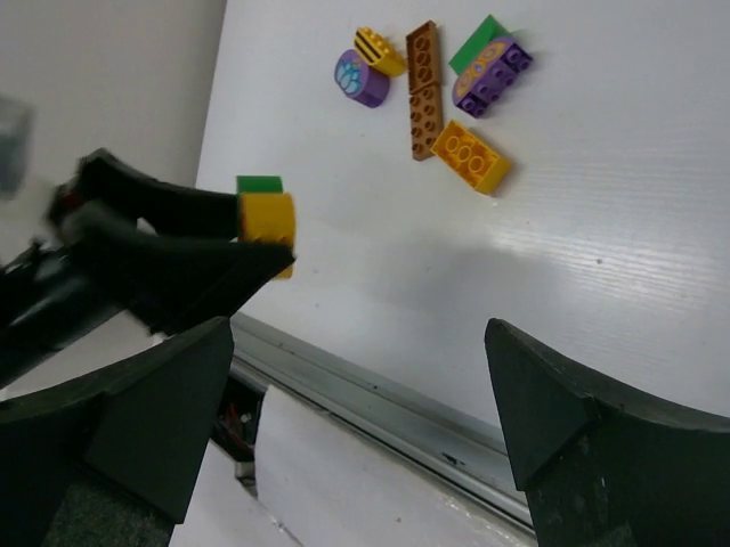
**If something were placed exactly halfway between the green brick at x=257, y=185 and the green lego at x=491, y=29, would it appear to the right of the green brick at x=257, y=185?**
Yes.

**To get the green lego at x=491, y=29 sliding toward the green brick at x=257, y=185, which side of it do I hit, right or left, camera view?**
Right.

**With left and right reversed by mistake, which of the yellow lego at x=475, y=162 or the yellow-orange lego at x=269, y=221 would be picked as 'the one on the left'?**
The yellow lego.

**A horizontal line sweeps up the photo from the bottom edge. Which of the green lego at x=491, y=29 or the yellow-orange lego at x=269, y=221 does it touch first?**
The yellow-orange lego.

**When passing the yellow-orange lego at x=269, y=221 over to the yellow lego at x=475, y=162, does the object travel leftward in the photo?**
No.

